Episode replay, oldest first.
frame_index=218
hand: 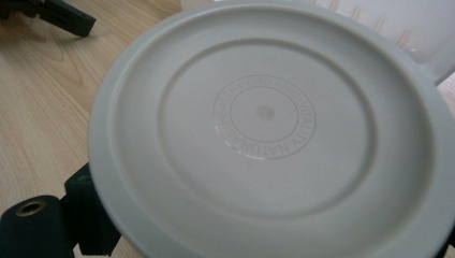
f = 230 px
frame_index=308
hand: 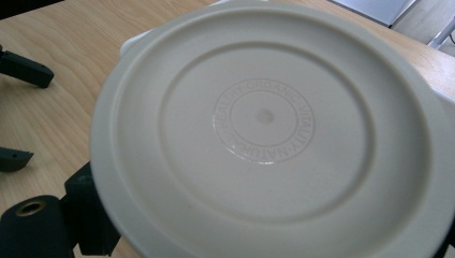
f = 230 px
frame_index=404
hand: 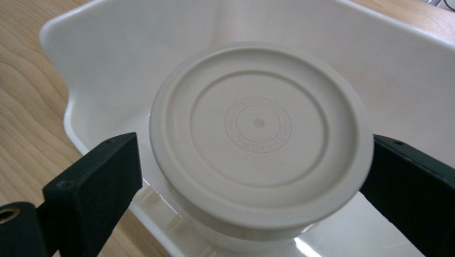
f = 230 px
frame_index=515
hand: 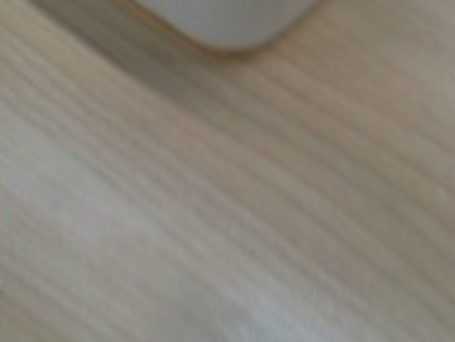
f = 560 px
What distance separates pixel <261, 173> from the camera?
The camera is separated from pixel <261, 173> by 16.7 centimeters.

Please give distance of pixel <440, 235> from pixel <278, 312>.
Straight-line distance, pixel <440, 235> to pixel <278, 312>: 5.4 centimeters.

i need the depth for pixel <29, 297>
The estimated depth of pixel <29, 297> from the camera is 13.8 centimeters.

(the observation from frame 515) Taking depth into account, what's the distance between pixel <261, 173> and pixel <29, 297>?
The straight-line distance between pixel <261, 173> and pixel <29, 297> is 7.3 centimeters.

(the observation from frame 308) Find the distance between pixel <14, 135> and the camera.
Relative to the camera, pixel <14, 135> sits at a depth of 21.3 centimeters.

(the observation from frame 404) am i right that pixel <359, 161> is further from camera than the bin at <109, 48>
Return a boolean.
False

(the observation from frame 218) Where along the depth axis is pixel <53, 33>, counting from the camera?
The distance from the camera to pixel <53, 33> is 24.2 centimeters.

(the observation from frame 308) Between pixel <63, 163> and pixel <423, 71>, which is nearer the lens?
Out of pixel <423, 71> and pixel <63, 163>, closest to the camera is pixel <63, 163>.

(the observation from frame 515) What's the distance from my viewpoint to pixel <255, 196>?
Pixel <255, 196> has a depth from the camera of 16.3 centimeters.

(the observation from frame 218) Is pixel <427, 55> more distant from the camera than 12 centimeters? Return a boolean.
True

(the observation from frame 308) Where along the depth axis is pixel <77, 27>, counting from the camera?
The camera is separated from pixel <77, 27> by 31.3 centimeters.

